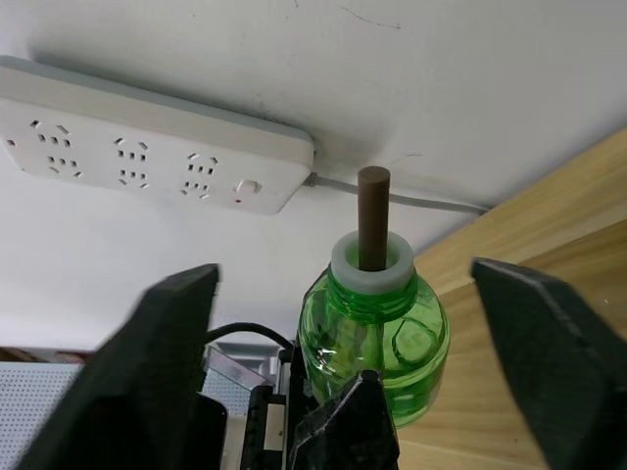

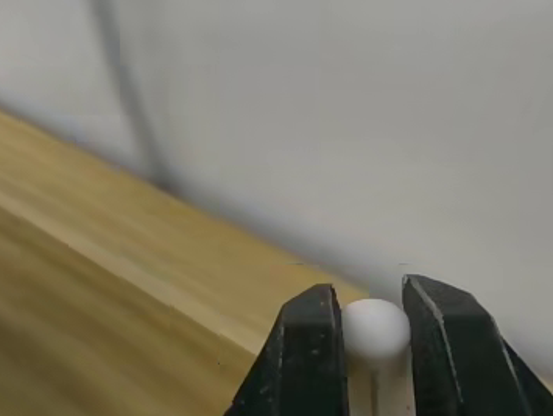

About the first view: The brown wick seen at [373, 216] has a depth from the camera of 8.4 cm.
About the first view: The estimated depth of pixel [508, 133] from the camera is 26.5 cm.
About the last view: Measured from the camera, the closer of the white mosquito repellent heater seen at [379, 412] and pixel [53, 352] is the white mosquito repellent heater seen at [379, 412].
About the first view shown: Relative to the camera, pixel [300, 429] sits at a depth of 9.6 cm.
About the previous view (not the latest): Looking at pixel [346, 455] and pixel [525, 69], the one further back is pixel [525, 69].
